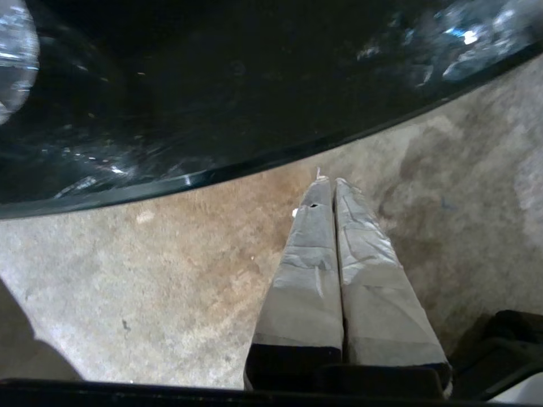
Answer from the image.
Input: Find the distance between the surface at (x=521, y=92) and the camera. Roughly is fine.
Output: It's about 54 cm away.
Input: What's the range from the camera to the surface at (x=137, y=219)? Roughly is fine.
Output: Estimated at 58 cm.
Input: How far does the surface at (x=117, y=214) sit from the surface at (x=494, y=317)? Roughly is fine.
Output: I get 59 cm.
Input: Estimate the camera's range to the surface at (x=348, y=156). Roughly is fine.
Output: The camera is 56 cm from the surface at (x=348, y=156).
